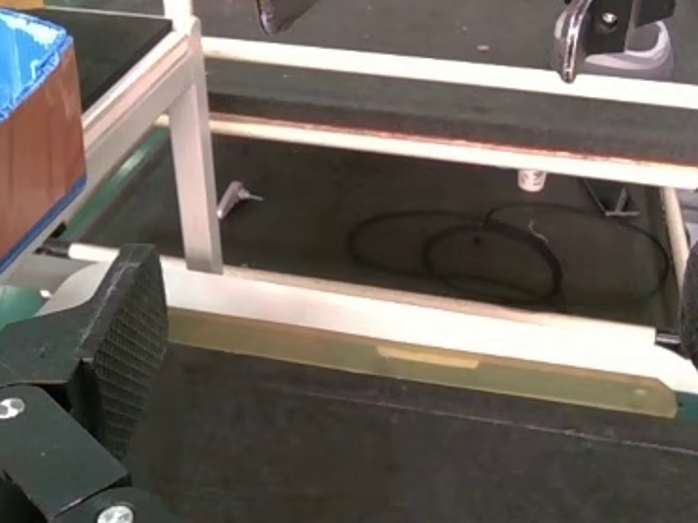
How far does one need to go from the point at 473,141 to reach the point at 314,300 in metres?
0.488

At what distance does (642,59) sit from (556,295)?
43.4cm

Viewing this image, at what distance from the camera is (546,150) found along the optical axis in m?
1.077

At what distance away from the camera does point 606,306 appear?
53.69 inches

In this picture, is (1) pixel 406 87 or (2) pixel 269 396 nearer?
(2) pixel 269 396

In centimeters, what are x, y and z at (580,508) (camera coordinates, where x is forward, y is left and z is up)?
(54.4, -15.4, -16.4)

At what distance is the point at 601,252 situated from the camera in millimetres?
1482

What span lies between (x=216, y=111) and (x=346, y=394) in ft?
2.014

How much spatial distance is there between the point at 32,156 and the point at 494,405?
37.9 centimetres

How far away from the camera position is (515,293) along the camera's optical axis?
1393mm

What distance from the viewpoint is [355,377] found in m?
0.629

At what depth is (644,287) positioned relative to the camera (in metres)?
1.405

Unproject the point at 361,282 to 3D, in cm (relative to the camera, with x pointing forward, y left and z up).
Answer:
(141.6, -2.3, -3.4)

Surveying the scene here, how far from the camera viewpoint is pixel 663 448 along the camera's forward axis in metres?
0.585

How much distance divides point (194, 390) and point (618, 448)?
0.312 metres

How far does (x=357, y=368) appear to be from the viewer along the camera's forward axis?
64.1 cm

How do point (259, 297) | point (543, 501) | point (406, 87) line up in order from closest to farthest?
point (543, 501) < point (259, 297) < point (406, 87)

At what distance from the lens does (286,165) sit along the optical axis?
1684 mm

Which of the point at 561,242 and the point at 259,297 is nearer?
the point at 259,297

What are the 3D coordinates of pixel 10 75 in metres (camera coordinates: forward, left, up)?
(0.447, 0.185, 0.102)

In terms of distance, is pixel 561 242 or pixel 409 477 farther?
pixel 561 242

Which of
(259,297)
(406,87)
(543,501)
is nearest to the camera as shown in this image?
(543,501)

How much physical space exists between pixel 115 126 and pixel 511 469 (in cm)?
37.3
